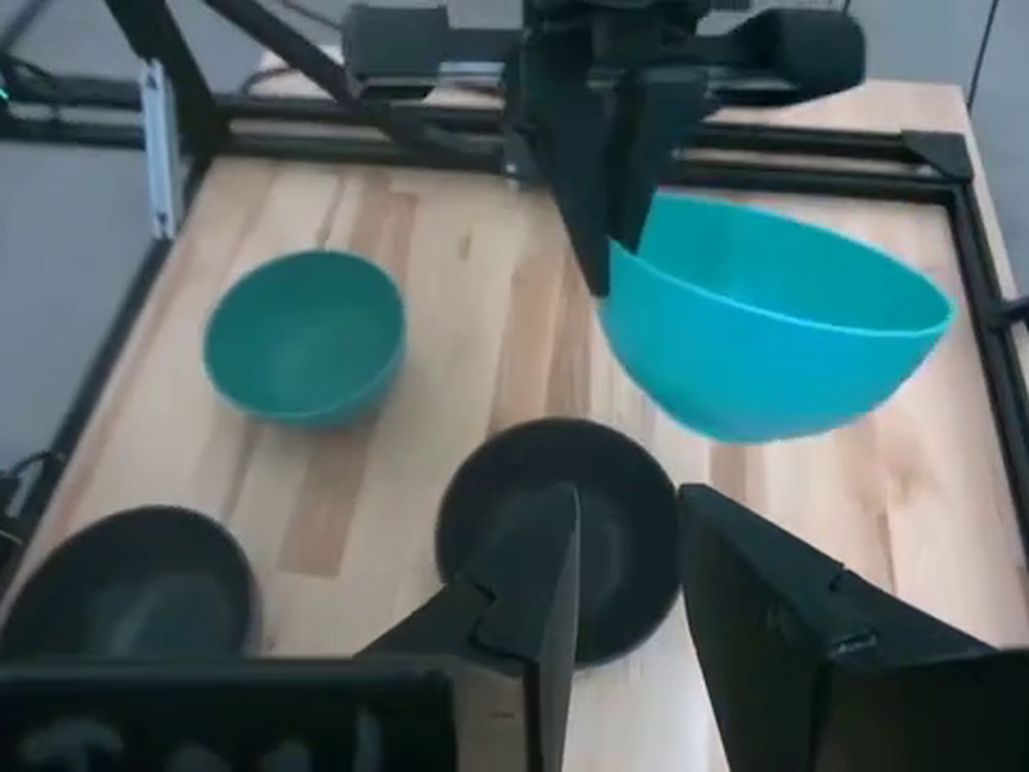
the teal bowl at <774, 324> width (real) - 112 mm
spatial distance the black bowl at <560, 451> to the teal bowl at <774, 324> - 245 mm
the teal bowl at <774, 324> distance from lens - 232 mm
